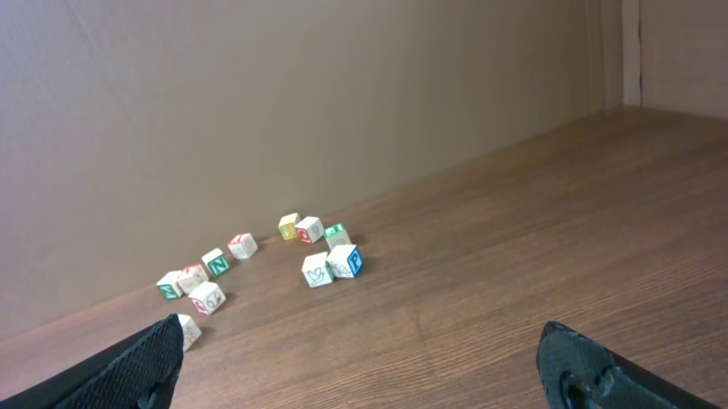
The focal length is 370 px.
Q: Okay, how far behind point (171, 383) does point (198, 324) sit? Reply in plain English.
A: The difference in camera distance, point (198, 324) minus point (171, 383), is 38.3 centimetres.
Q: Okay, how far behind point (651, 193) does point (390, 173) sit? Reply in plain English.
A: The difference in camera distance, point (390, 173) minus point (651, 193), is 23.5 centimetres.
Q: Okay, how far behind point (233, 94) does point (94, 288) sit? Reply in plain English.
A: The difference in camera distance, point (94, 288) minus point (233, 94), is 8.4 centimetres.
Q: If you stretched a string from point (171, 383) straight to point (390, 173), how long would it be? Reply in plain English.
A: The straight-line distance between point (171, 383) and point (390, 173) is 56.0 centimetres.
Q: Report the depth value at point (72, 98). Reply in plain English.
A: In camera coordinates, point (72, 98) has a depth of 51.8 centimetres.
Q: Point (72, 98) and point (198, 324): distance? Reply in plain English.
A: Measured in 3D, the distance from point (72, 98) to point (198, 324) is 36.8 centimetres.
